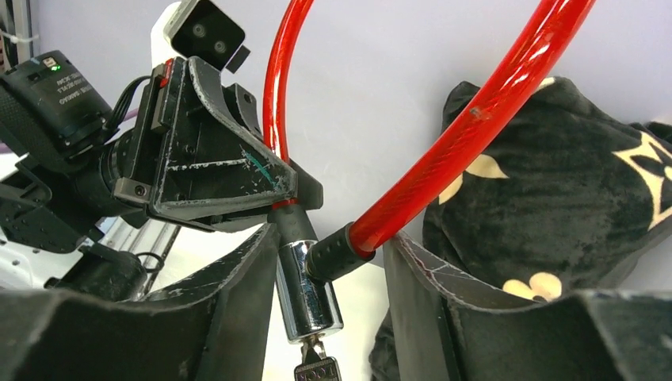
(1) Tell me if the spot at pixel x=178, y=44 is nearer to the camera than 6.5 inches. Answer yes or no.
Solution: No
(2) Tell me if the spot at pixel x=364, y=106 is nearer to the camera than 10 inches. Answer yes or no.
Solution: No
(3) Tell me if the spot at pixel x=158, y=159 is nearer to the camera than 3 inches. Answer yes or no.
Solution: No
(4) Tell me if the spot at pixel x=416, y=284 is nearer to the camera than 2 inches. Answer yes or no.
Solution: No
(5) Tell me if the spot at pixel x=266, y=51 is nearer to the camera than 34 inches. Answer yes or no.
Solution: Yes
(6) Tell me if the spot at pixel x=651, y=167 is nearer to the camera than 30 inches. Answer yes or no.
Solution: Yes
